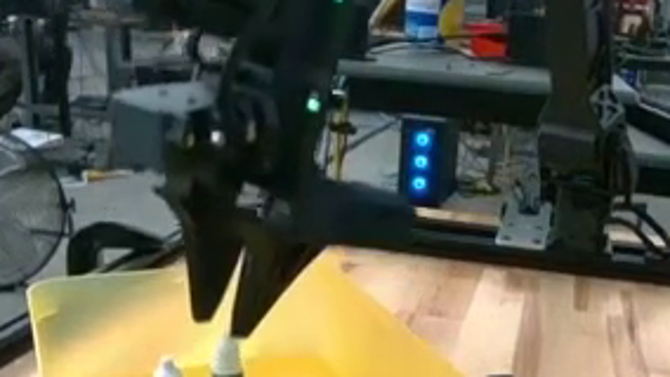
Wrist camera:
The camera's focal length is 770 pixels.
Seen from the camera, the surface at (102, 293) lies at a depth of 513 mm.
Relative to the surface at (319, 300), the surface at (567, 10) is further back by 109 mm.
From where the picture was taken, the surface at (560, 130) is about 718 mm away.
The surface at (145, 347) is at a depth of 529 mm.
The depth of the surface at (307, 364) is 547 mm.
